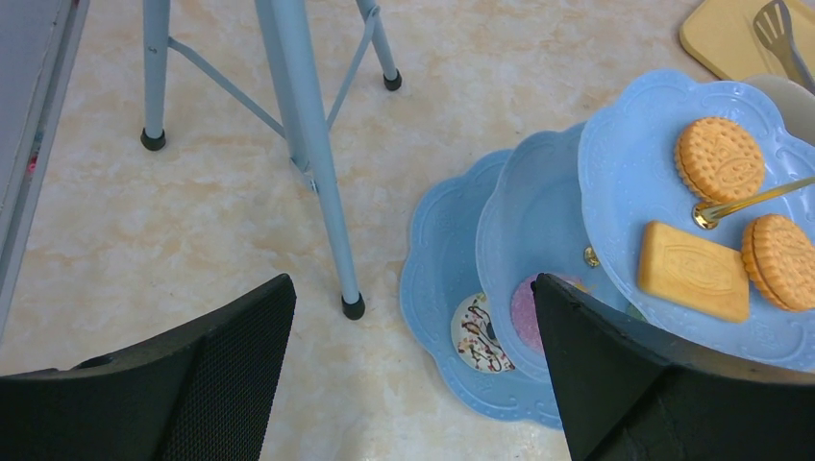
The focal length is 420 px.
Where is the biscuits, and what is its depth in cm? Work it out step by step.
Position in the image: (719, 158)
Edges: (708, 117), (730, 201)
Apparent span = sqrt((730 - 708)^2 + (201 - 117)^2) = 87 px
True span ≈ 4.6 cm
Depth = focal length * true span / apparent span = 420 * 4.6 / 87 = 22.2 cm
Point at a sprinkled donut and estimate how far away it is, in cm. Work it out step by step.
Position in the image: (477, 331)
Edges: (461, 302), (490, 372)
Apparent span = sqrt((490 - 461)^2 + (372 - 302)^2) = 76 px
True span ≈ 6.2 cm
Depth = focal length * true span / apparent span = 420 * 6.2 / 76 = 34.3 cm
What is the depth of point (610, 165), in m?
0.21
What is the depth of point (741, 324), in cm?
19.6
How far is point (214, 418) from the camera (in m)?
0.09
